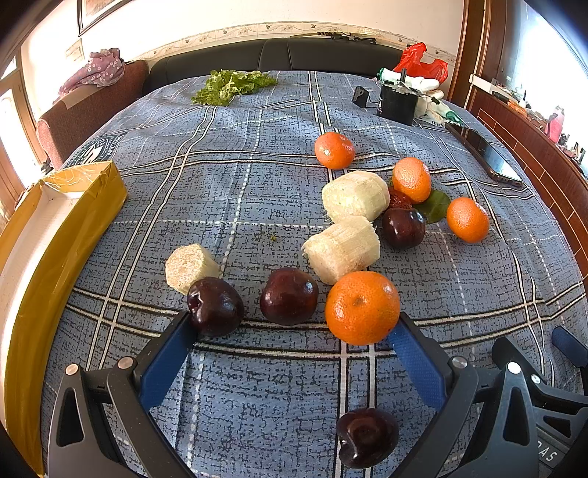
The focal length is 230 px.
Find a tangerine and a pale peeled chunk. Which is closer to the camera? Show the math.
Tangerine: at (362, 307), depth ≈ 8.8 cm
Pale peeled chunk: at (348, 246), depth ≈ 10.9 cm
Compare the depths: 8.8 < 10.9
Closer: tangerine
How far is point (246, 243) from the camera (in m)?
0.143
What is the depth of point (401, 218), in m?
0.129
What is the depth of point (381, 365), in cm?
9.7
